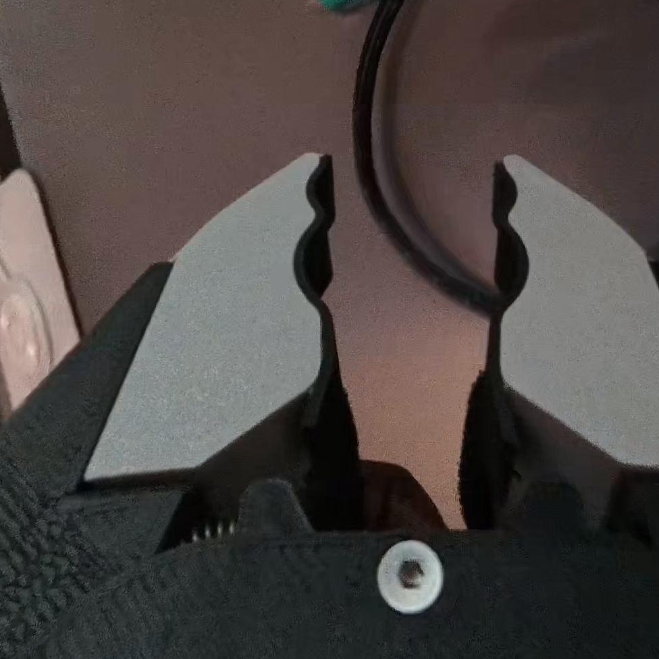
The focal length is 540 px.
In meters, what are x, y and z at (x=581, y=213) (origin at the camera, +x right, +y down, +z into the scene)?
(0.048, -0.022, 0.096)

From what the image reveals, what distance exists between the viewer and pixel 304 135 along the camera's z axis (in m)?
0.230

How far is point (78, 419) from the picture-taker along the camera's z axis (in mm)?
78

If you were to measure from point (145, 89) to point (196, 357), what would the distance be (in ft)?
0.895

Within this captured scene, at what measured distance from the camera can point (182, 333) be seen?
86mm

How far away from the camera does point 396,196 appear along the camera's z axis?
0.206 metres

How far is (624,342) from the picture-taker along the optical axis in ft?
0.243

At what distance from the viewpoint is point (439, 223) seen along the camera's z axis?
0.196 meters

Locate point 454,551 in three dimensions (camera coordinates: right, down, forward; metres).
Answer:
(0.012, 0.020, 0.056)

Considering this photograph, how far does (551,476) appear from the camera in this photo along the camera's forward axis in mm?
71

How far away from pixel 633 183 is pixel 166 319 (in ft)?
0.435

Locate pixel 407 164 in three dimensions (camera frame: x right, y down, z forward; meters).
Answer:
(0.030, -0.064, 0.198)

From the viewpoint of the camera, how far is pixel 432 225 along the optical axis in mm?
199

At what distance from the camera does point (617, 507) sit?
6.5cm
